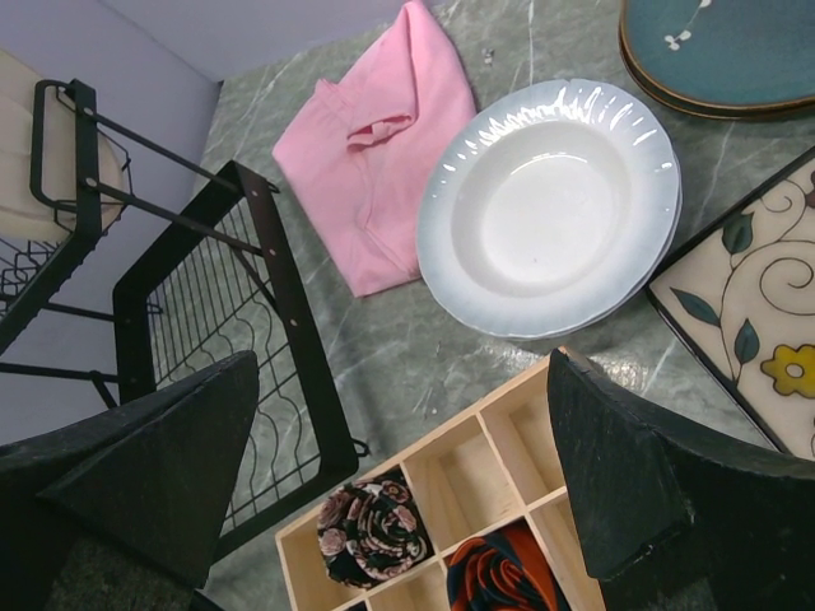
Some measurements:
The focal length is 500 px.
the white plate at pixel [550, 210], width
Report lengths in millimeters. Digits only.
204

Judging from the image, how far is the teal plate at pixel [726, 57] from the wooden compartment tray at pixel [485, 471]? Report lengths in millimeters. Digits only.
362

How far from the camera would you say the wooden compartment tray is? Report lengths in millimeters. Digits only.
397

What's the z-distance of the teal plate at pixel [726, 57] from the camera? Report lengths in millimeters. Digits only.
365

